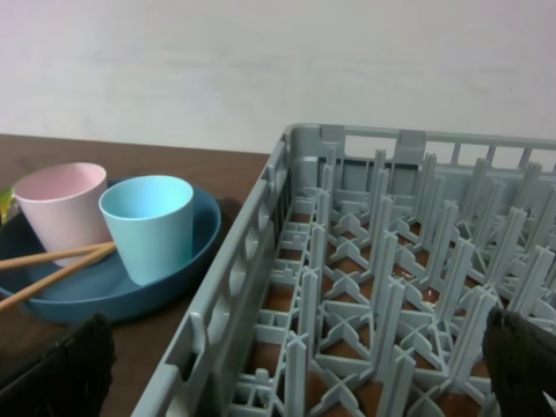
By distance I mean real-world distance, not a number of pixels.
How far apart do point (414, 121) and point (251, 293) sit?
1.343 feet

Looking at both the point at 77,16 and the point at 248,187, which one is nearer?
the point at 248,187

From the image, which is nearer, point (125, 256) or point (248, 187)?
point (125, 256)

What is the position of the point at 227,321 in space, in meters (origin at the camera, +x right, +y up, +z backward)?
(-0.031, -0.070, -0.233)

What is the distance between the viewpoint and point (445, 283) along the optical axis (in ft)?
0.953

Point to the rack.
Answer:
(410, 289)

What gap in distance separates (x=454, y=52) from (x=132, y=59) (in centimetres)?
48.2

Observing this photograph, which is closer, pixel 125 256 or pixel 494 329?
pixel 494 329

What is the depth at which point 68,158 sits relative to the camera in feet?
2.028

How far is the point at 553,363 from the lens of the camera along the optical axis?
0.069 meters

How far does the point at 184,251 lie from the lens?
1.102ft

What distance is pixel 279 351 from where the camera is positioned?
0.944 feet

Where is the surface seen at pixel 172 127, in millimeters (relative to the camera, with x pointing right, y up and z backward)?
(-180, 137, -645)

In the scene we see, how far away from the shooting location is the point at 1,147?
656 mm

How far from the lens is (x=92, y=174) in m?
0.366

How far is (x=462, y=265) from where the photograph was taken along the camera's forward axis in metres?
0.269

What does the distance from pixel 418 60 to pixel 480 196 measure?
0.729ft

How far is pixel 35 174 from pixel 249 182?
264mm
